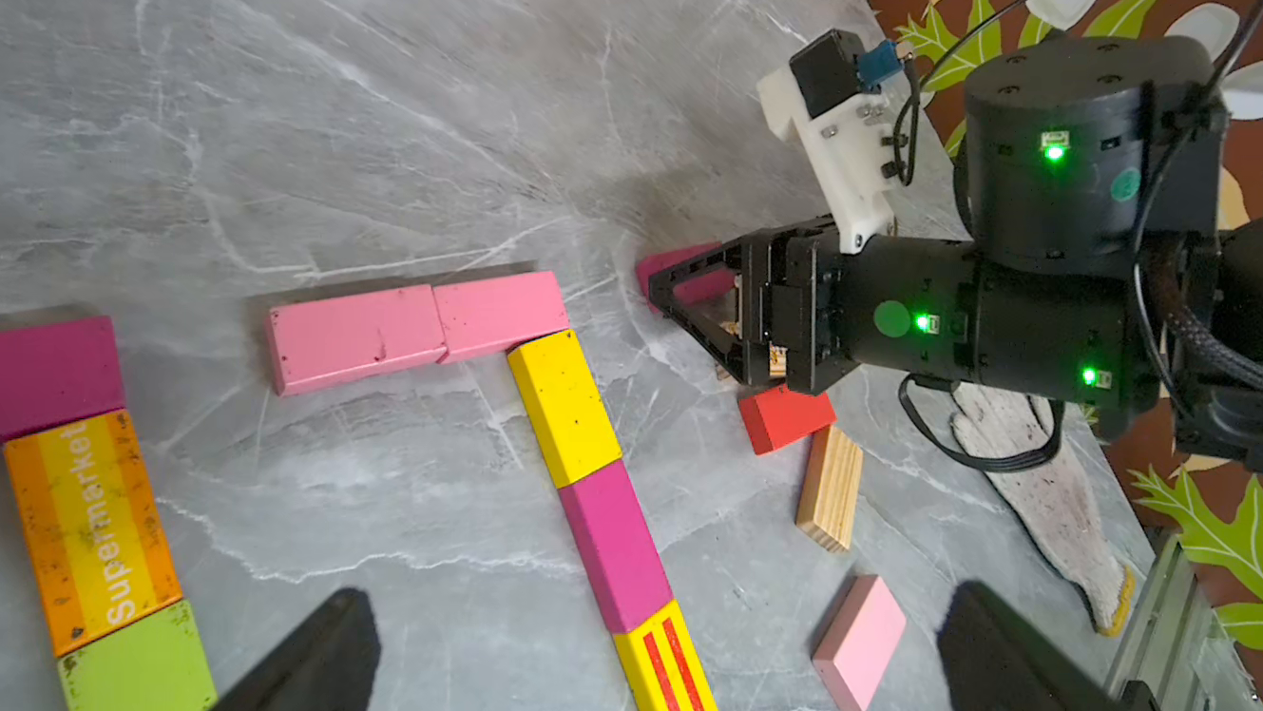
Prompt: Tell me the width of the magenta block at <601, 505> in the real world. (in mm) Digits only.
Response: 31

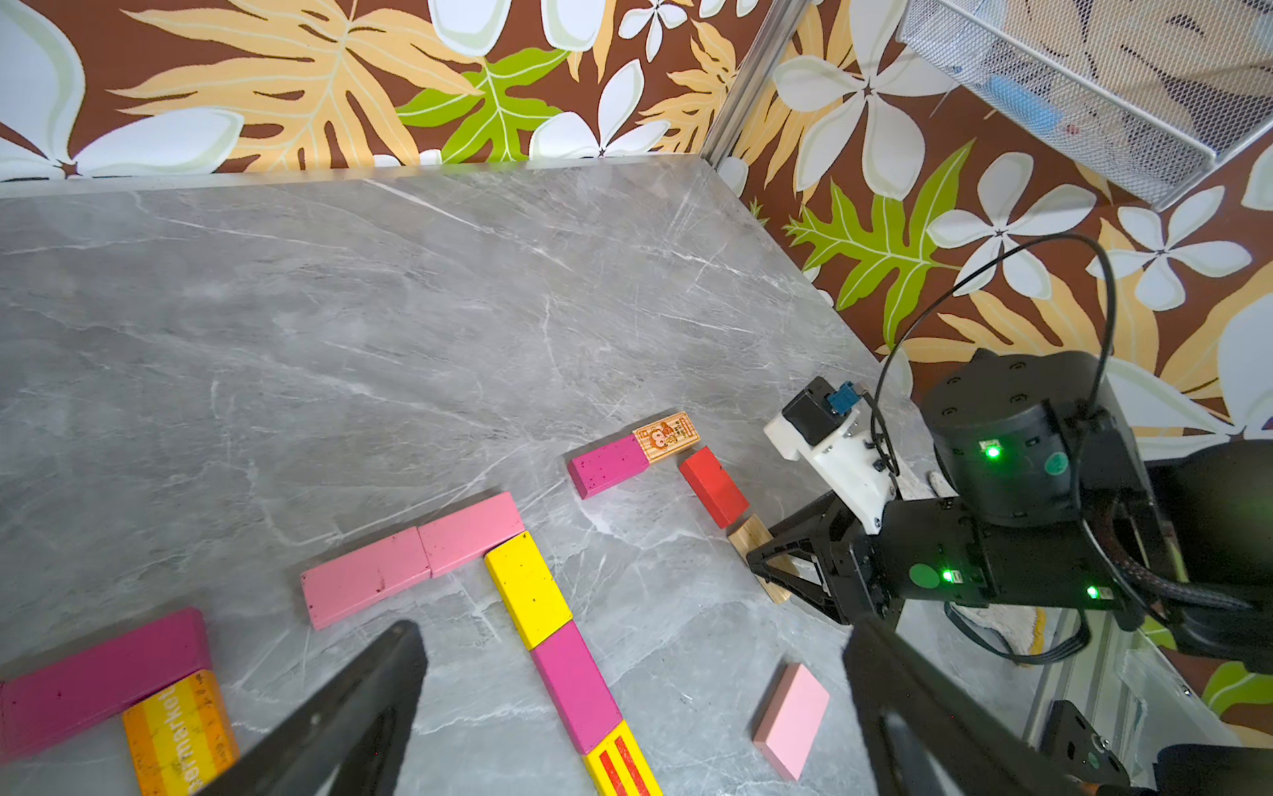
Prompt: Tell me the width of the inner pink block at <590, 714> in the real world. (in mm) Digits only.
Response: 30

